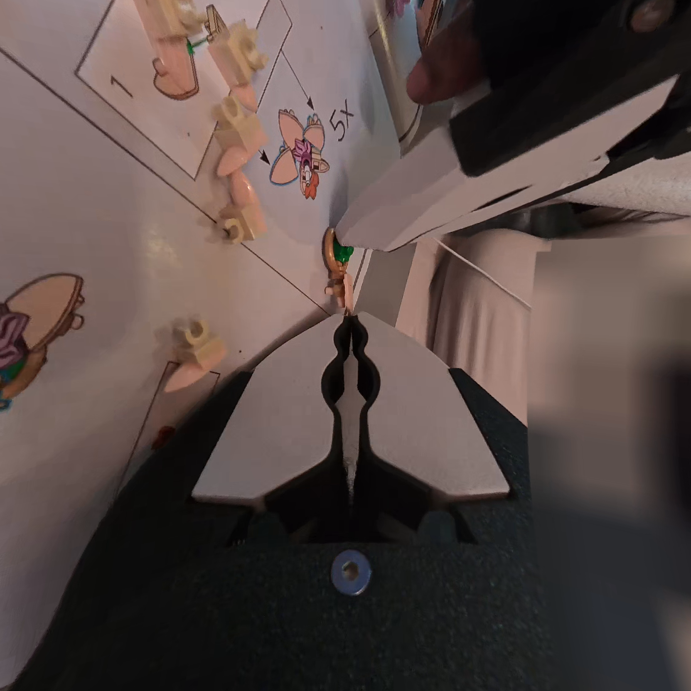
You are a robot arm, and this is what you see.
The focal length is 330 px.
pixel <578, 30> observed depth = 67 millimetres
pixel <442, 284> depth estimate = 342 millimetres
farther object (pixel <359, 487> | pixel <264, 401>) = pixel <359, 487>
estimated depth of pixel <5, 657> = 63 millimetres
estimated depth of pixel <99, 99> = 58 millimetres
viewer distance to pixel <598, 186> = 266 millimetres
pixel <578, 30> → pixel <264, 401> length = 106 millimetres
